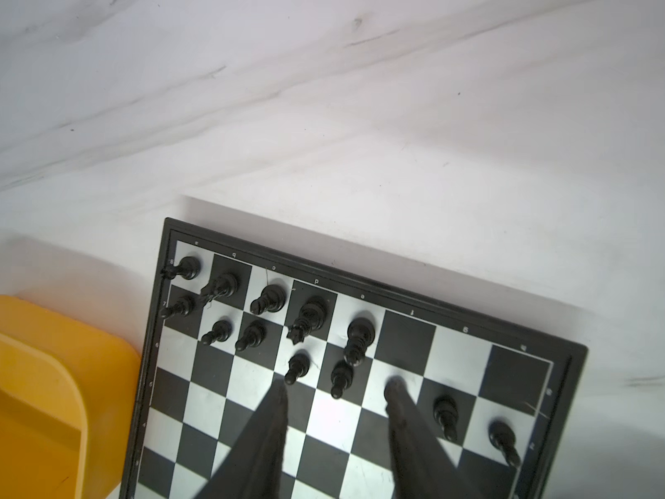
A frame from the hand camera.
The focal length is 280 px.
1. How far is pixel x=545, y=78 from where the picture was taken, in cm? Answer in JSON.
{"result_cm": 18.3}
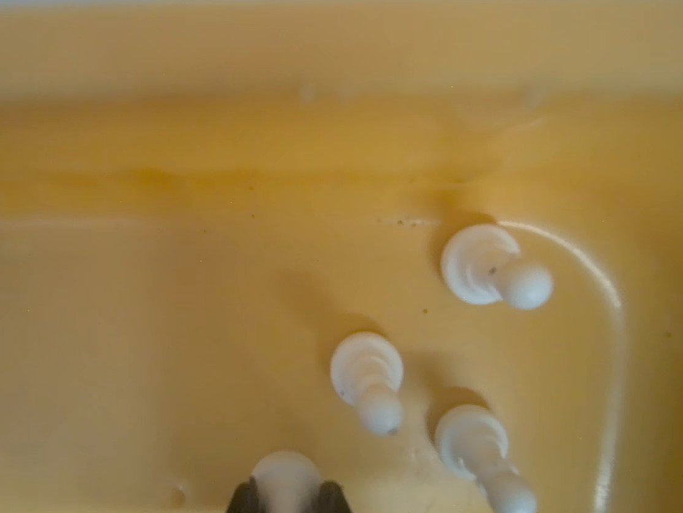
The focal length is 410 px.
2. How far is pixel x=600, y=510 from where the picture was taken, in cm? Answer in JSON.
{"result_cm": 10.8}
